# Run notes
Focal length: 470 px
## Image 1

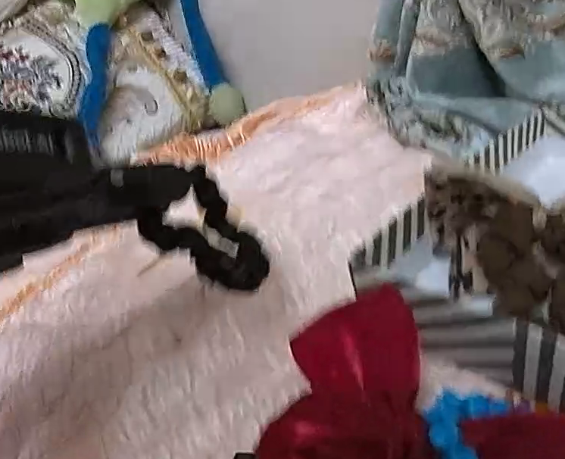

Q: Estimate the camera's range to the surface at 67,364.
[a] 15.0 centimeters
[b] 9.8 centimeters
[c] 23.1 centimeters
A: c
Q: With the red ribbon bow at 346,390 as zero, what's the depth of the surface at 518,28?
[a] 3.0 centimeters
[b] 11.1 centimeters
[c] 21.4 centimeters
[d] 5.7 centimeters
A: c
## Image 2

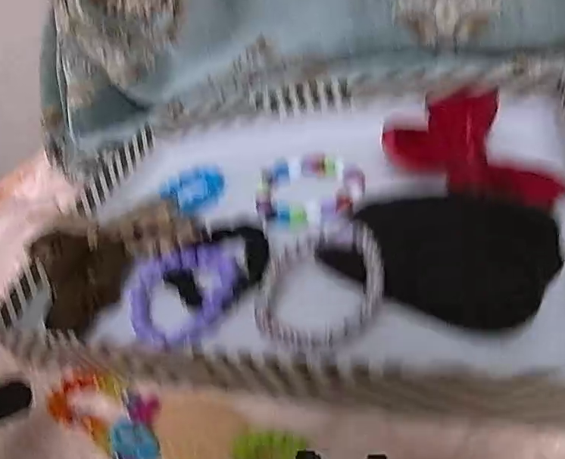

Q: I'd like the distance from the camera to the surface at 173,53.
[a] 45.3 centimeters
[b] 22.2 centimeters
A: a
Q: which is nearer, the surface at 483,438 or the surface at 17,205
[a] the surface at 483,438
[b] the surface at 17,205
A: a
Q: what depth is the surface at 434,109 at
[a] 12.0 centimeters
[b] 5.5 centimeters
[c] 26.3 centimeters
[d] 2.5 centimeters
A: c
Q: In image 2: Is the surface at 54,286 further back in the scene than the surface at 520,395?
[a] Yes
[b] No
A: a
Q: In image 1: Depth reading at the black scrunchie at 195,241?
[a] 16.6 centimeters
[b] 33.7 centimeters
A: a
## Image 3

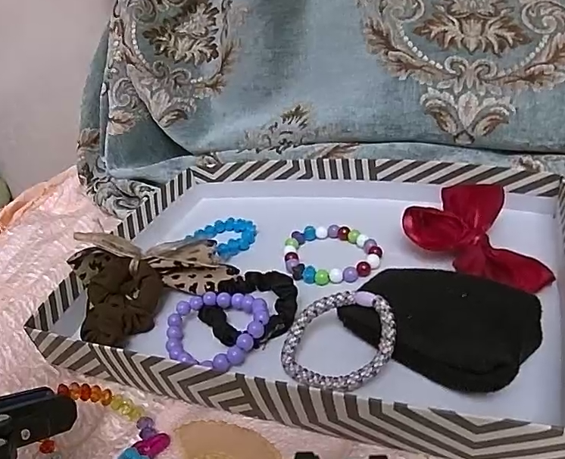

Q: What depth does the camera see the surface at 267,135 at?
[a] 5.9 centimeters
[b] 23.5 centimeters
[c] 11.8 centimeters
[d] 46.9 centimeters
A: d
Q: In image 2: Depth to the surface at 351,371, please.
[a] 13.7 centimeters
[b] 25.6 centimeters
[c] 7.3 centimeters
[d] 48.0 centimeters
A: a
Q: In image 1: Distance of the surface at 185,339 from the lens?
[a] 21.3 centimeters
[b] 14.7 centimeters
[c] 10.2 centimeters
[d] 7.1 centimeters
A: a
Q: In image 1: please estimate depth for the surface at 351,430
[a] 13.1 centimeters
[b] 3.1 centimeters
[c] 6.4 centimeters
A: a
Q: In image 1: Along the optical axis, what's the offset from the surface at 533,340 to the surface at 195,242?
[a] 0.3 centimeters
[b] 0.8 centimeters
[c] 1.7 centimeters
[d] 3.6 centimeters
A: d
